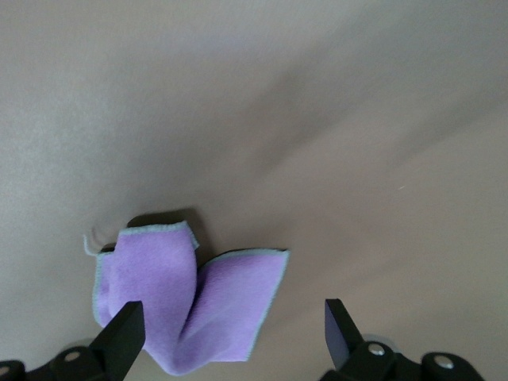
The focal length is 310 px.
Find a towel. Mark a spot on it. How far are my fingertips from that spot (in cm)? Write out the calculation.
Where the fingertips would meet: at (235, 303), depth: about 16.4 cm
Towel: at (205, 313), depth: about 28.8 cm
Ahead = object depth - fingertip depth = 28.8 - 16.4 = 12.4 cm
Right of the fingertips: about -3.7 cm
Down from the fingertips: about 5.5 cm
Straight-line distance = sqrt(ahead^2 + right^2 + down^2) = sqrt(12.4^2 + (-3.7)^2 + 5.5^2) = 14.1 cm
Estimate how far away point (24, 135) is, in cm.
21.9
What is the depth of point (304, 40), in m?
0.19
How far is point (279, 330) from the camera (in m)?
0.33
